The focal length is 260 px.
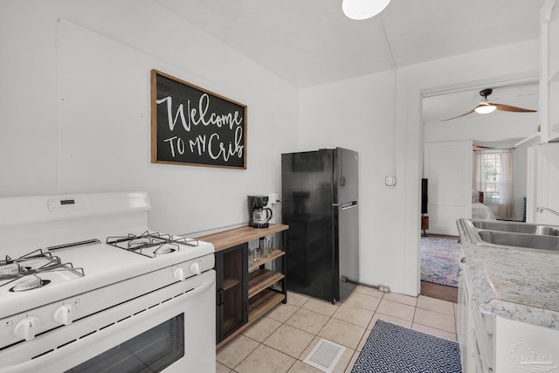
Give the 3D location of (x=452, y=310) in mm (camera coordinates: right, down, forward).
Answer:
(1631, 1172, 2449)

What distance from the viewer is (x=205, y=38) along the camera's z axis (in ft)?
7.00

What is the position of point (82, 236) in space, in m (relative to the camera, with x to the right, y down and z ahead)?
(-1.02, 0.26, 1.34)

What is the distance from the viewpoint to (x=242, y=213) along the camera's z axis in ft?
8.17

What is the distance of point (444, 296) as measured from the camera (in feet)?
9.02

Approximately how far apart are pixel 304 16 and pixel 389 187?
189 centimetres

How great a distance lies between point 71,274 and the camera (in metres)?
0.90

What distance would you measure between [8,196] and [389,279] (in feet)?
10.4

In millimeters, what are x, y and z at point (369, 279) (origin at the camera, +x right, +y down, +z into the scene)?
(1047, 1072, 3000)

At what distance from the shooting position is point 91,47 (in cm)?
146

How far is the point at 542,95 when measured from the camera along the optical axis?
4.55 ft

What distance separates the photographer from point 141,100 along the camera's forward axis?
169 centimetres

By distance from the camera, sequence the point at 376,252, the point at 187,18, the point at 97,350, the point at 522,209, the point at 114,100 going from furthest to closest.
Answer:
the point at 522,209, the point at 376,252, the point at 187,18, the point at 114,100, the point at 97,350

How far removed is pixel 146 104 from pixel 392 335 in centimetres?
250

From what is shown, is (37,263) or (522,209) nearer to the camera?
(37,263)

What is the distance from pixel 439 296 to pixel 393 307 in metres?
0.64

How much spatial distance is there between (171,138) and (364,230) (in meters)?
2.29

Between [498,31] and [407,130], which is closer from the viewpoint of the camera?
[498,31]

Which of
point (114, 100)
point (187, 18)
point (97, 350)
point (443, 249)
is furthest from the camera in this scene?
point (443, 249)

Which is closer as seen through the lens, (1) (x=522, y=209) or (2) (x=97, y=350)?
(2) (x=97, y=350)

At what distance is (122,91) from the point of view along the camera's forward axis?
1601mm

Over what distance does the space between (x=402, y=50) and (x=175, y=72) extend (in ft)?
6.68

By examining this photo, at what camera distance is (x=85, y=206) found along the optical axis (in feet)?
4.39
